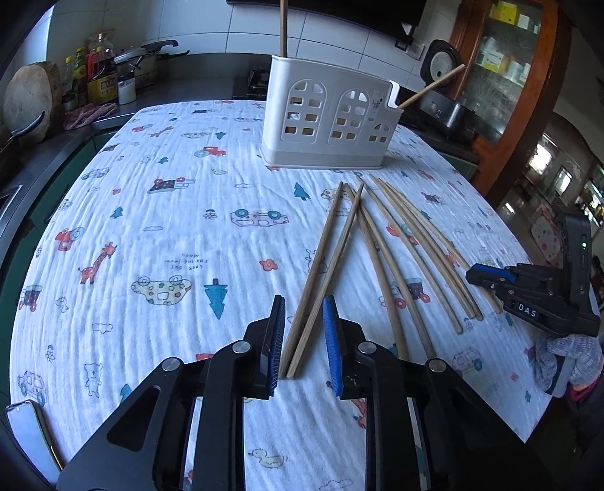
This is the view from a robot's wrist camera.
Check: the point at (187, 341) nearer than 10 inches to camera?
Yep
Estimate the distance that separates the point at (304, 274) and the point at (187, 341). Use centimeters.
About 10.5 centimeters
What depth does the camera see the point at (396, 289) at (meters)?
About 0.198 meters
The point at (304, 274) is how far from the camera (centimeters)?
About 19.1 centimeters
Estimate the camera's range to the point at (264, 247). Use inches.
About 7.9 inches
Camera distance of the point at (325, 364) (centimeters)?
About 14.3 centimeters
